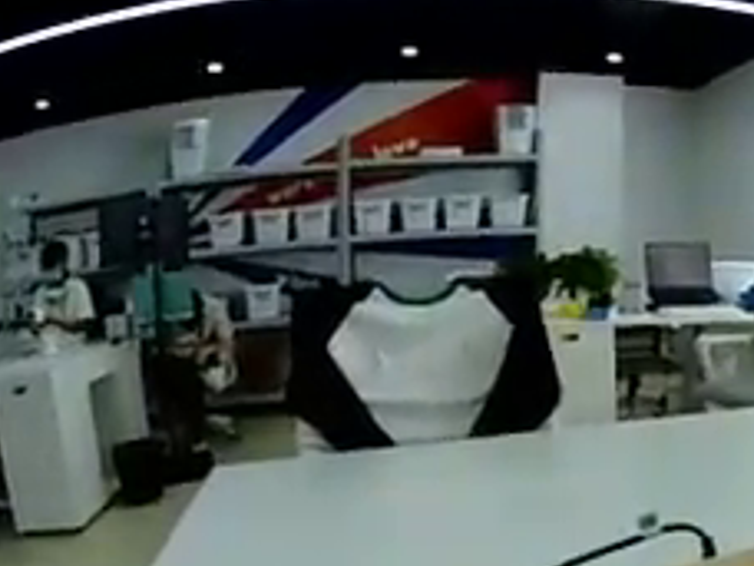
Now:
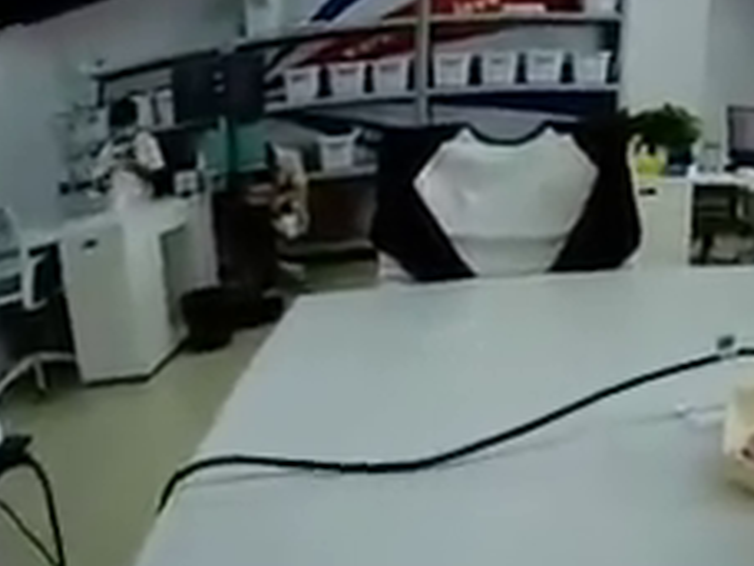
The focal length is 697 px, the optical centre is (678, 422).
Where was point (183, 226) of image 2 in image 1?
[112, 374]
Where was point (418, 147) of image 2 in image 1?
[331, 308]
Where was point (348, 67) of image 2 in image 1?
[272, 214]
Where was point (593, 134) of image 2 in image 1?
[508, 287]
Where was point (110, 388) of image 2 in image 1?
[44, 540]
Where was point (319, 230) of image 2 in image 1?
[246, 381]
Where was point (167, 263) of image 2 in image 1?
[96, 412]
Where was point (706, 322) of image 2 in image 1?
[629, 491]
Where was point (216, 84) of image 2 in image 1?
[142, 229]
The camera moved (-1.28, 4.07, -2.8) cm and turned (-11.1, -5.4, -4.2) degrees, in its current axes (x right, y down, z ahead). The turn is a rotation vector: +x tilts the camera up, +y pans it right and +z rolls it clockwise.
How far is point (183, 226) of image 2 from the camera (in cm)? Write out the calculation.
Match in image 1: (112, 374)
Lens distortion: too large to triangulate
Depth ≈ 287.0 cm
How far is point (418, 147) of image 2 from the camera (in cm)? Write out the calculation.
Match in image 1: (331, 308)
Lens distortion: too large to triangulate
Depth ≈ 108.0 cm
